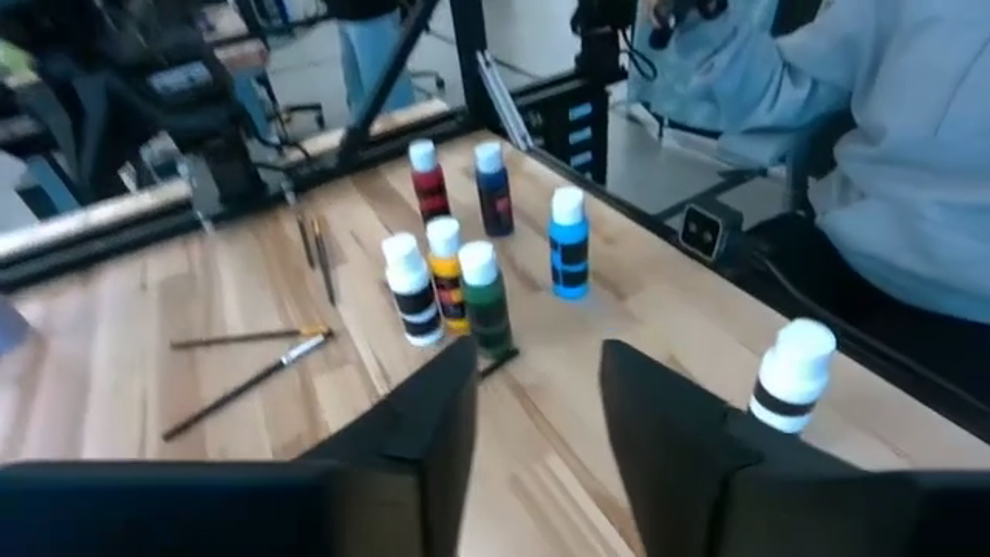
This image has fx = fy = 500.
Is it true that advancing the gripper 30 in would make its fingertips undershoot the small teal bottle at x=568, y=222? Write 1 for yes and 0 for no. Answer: 0
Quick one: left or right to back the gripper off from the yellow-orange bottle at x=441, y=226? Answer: right
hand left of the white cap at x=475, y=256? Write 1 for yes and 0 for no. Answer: 0
